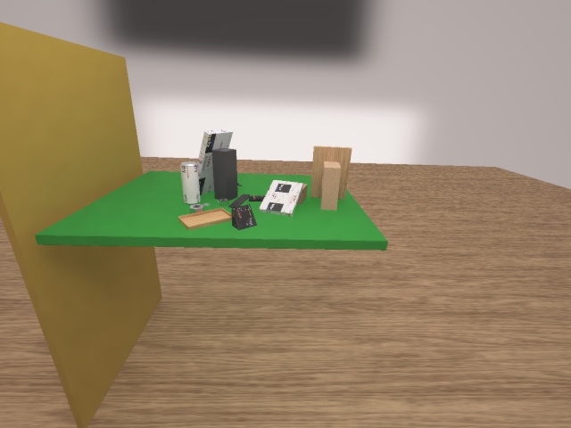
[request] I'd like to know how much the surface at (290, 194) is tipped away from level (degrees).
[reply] 23
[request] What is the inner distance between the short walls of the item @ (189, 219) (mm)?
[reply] 133
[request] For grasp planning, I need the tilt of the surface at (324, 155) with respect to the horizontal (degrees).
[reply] 80
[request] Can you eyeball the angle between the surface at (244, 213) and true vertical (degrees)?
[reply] 37
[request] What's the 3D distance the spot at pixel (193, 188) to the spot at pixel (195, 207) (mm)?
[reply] 75
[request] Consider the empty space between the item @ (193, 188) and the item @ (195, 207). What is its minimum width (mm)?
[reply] 52
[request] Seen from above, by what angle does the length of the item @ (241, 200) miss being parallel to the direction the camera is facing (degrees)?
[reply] 11
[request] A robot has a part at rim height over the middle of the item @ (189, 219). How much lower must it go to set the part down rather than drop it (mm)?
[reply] 9
